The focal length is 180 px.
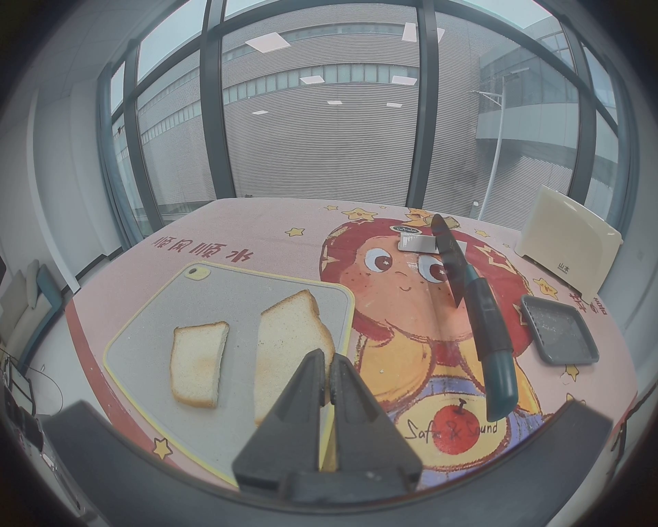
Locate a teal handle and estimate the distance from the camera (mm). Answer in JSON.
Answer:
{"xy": [473, 302], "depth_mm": 115}

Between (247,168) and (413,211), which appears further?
(247,168)

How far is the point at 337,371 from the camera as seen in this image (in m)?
0.074

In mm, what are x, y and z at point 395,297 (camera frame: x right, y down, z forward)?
(76, 39, 192)

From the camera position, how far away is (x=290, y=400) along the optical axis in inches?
2.21

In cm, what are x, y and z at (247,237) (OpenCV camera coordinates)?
(-15.2, -4.8, 31.5)

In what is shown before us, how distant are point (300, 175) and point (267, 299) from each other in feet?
4.108

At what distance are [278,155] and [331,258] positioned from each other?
126.1cm

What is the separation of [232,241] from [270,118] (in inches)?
48.36

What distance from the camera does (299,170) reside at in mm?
1203

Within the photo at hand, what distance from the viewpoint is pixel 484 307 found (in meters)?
0.105

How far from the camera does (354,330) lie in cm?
15.9

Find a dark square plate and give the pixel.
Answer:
(558,329)

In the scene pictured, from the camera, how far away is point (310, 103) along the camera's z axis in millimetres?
911

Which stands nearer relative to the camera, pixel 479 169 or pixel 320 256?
pixel 320 256

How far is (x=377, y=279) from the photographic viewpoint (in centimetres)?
21.9

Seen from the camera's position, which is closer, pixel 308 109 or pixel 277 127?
pixel 308 109

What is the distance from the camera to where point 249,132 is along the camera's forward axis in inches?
42.94

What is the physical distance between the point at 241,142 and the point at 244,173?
253 mm
